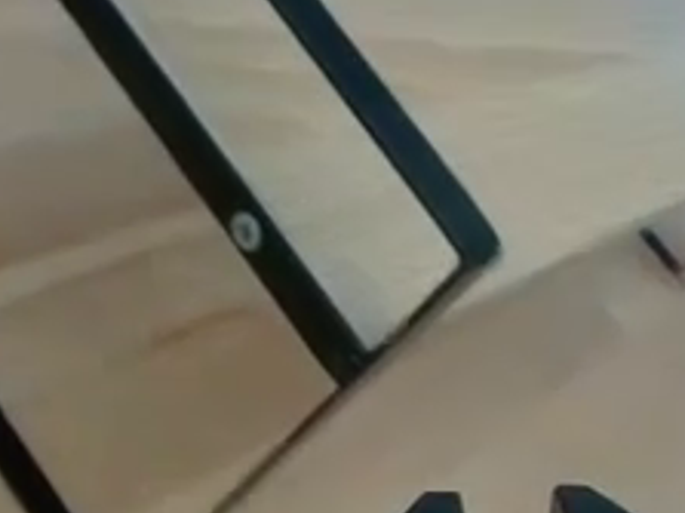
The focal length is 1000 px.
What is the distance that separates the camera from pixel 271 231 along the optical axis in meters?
0.194

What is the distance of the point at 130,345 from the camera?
349mm

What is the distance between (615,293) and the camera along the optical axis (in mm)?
540

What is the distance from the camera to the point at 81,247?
0.363 metres

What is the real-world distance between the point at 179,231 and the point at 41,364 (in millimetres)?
89

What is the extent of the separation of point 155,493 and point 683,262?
1.301 ft

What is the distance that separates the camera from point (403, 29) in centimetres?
26.4

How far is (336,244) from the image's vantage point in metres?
0.196

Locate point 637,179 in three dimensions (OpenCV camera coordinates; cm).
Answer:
(8.5, -2.2, 28.5)

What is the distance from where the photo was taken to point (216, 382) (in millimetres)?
359

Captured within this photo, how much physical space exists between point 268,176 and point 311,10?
34 mm

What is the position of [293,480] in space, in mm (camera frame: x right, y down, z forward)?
(-17, 80, 351)

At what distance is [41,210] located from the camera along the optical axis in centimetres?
36.5

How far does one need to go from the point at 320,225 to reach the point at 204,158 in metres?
0.027

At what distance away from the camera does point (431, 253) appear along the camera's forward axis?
0.200m

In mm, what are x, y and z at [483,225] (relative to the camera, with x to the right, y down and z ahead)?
(24, -5, 167)

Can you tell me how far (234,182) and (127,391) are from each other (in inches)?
6.28
